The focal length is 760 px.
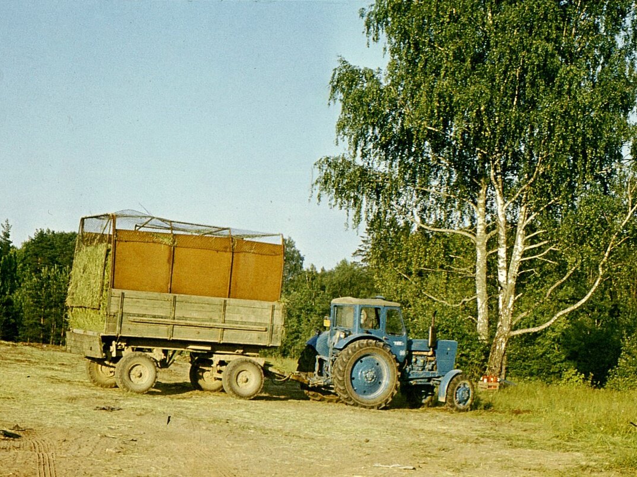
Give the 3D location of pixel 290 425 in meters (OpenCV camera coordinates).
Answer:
(-0.46, 3.07, 12.50)

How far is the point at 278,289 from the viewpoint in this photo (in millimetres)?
16828

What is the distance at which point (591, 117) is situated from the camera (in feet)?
63.3

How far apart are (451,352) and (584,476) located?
836cm

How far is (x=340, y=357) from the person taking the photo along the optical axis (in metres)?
15.6

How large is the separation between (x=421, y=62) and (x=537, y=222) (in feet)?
17.9

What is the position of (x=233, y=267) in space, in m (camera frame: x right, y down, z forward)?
(-1.84, 0.63, 16.53)

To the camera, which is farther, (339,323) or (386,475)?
(339,323)

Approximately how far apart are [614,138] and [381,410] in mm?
9587

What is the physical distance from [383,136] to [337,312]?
6.55 meters

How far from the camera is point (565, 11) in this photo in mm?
20531

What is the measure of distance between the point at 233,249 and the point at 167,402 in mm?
3763

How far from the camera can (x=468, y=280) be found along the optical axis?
1096 inches

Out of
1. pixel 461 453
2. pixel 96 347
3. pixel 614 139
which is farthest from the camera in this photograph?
pixel 614 139

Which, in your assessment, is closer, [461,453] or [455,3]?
[461,453]

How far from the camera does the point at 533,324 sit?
2486cm

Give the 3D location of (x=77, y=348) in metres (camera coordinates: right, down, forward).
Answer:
(-5.07, 2.31, 16.05)

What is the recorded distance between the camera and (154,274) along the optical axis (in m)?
15.8

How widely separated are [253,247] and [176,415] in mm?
5107

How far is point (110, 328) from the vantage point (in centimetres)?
1504

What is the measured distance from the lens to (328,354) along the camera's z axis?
16.8 metres

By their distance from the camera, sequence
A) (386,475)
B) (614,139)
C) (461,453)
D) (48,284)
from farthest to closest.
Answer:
(48,284) → (614,139) → (461,453) → (386,475)

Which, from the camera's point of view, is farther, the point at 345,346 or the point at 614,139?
the point at 614,139
